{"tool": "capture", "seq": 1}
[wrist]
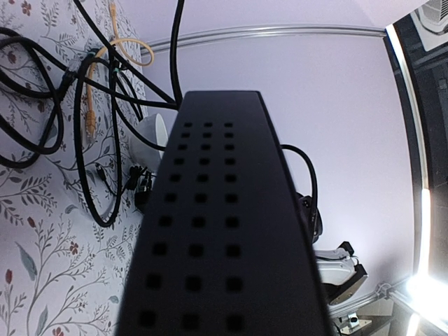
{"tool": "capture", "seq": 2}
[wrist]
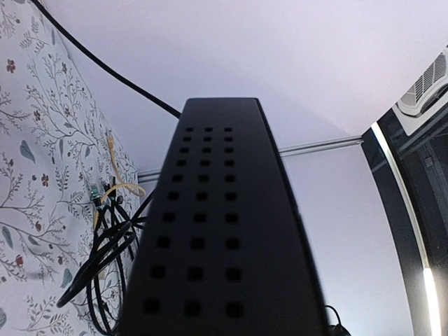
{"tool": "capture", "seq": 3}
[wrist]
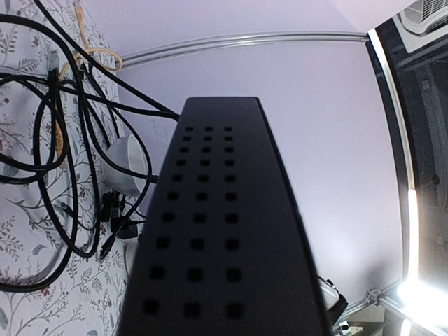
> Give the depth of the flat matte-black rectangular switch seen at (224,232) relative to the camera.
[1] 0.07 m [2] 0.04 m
[2] 0.04 m
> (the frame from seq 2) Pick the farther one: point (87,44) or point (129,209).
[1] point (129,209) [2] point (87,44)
[1] point (129,209)
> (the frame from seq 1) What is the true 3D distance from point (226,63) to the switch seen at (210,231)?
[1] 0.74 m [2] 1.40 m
[1] 0.74 m
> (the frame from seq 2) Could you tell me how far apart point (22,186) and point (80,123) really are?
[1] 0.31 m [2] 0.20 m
[2] 0.20 m
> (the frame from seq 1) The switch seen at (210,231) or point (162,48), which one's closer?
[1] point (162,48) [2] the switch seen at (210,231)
[2] the switch seen at (210,231)
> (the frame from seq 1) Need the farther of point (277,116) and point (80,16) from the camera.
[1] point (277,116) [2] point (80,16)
[1] point (277,116)
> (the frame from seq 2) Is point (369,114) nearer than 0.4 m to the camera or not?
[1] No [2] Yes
[1] No
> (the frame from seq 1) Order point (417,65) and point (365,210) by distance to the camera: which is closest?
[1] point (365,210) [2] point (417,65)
[1] point (365,210)
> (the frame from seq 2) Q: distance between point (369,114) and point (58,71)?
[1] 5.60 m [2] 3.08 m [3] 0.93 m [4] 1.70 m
[3] 0.93 m
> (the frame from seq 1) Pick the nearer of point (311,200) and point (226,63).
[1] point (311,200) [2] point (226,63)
[1] point (311,200)
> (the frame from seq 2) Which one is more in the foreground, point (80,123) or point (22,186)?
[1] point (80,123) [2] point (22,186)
[2] point (22,186)
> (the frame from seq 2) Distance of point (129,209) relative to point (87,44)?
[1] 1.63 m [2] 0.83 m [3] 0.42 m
[3] 0.42 m
